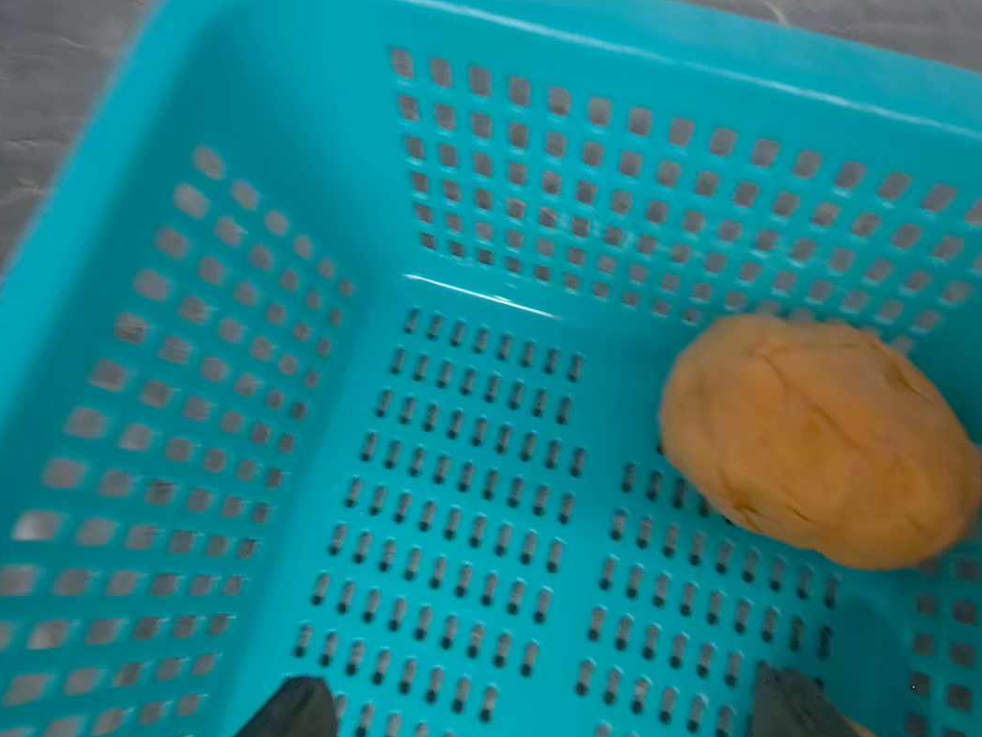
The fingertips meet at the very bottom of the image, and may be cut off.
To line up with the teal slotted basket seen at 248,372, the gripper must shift left.
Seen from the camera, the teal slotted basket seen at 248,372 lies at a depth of 182 mm.
